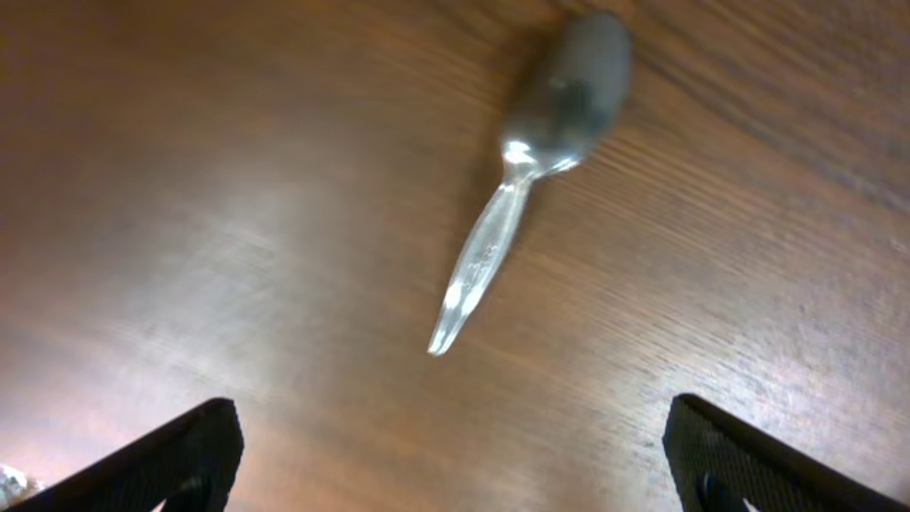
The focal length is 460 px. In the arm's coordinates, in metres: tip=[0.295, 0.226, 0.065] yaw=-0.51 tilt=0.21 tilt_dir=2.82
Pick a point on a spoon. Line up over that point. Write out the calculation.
Spoon: at (566, 107)
Going straight down, the gripper lands at: (496, 267)
Error right in the picture ≈ 0.017 m
Error up in the picture ≈ 0.052 m
Picture right, in the arm's axes = (cos(yaw), sin(yaw)) = (cos(-0.51), sin(-0.51)) = (0.873, -0.488)
Picture up, in the arm's axes = (-sin(yaw), cos(yaw)) = (0.488, 0.873)
Move = error right × picture right + error up × picture up = 0.017 × (0.873, -0.488) + 0.052 × (0.488, 0.873) = (0.040, 0.037) m
Goal = tip + move = (0.295, 0.226) + (0.040, 0.037) = (0.335, 0.263) m
Length of the move = √(0.040² + 0.037²) = 0.054 m
Lined up before the move (within 0.02 m)? 0.054 ≥ 0.02, so no
